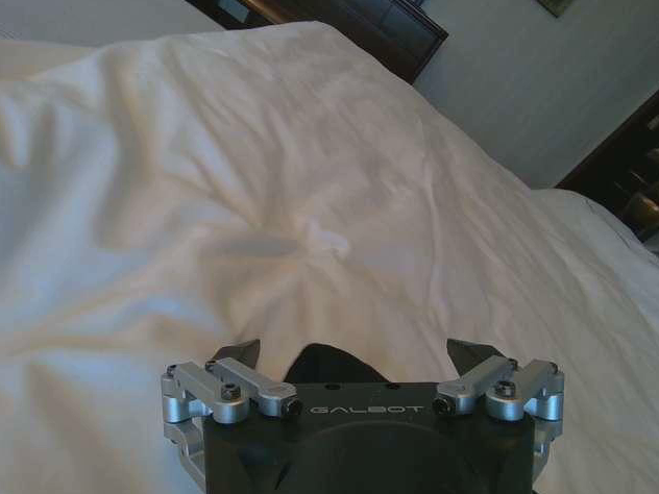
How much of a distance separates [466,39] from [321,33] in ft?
7.450

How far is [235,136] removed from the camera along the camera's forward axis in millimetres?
372

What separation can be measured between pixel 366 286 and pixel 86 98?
233 mm

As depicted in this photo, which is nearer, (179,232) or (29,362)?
(29,362)

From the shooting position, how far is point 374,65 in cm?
125.5

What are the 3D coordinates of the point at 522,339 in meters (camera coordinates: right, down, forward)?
(0.210, 0.100, 0.443)

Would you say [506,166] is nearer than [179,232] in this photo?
No

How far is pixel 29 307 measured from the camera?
0.179 metres

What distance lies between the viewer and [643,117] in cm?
296.9

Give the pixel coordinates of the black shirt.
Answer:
[321,365]

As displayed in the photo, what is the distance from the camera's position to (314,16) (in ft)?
8.517

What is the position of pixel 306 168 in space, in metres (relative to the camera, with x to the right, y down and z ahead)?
(-0.023, -0.079, 0.416)

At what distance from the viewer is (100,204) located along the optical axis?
233 millimetres

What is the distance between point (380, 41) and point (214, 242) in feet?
9.046

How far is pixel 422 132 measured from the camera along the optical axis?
33.93 inches

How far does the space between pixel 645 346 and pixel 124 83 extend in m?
0.803

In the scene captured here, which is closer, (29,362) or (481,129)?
(29,362)

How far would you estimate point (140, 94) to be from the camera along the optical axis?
0.331 m
